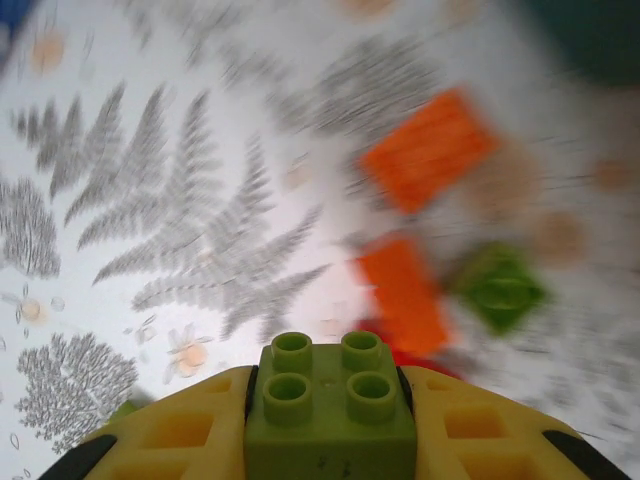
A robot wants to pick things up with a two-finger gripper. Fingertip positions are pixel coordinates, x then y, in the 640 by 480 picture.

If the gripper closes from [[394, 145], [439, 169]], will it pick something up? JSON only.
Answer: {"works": false, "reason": "too_narrow"}

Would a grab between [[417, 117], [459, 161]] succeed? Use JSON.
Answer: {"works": false, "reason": "too_narrow"}

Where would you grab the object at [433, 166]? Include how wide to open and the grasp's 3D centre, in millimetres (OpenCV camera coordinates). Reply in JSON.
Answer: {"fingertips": [[383, 106], [457, 203]], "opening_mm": 55, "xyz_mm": [44, -38, 175]}

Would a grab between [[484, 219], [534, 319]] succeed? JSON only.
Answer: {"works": true}

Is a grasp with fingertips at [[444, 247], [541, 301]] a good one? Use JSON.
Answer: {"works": true}

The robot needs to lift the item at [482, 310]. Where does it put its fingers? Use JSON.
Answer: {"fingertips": [[434, 228], [538, 339]]}

